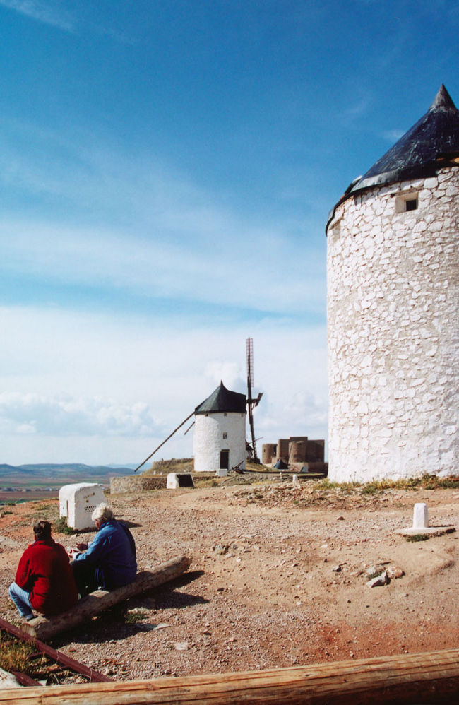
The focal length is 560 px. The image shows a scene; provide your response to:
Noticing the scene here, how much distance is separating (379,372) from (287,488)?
4.22 meters

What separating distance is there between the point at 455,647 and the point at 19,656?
12.9ft

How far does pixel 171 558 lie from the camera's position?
8453 mm

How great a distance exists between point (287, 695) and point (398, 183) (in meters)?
12.3

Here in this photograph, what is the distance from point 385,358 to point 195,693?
1074 cm

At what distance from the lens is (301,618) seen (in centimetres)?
601

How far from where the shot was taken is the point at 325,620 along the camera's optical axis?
5906mm

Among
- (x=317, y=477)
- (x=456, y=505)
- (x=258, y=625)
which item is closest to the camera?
(x=258, y=625)

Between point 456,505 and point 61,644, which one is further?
point 456,505

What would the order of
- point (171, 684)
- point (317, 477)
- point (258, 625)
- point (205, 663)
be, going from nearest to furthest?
point (171, 684) < point (205, 663) < point (258, 625) < point (317, 477)

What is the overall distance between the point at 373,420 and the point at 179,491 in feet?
31.6

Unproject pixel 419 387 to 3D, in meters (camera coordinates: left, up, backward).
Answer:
(-4.34, -0.80, -12.75)

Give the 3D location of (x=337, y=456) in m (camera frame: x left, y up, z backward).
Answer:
(-2.86, -2.77, -14.78)

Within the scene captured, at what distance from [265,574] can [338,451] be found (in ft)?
25.2

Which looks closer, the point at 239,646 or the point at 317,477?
the point at 239,646

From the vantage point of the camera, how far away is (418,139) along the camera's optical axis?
14227mm

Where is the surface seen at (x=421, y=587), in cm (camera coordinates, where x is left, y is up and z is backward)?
(-218, -266, -630)

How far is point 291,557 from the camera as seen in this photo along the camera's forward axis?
7.91 m

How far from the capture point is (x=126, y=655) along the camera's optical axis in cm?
522

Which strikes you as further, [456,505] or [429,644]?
[456,505]

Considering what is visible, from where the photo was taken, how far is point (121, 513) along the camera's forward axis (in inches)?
551

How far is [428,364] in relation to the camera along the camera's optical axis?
12.7 m

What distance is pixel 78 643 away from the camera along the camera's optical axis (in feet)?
18.5
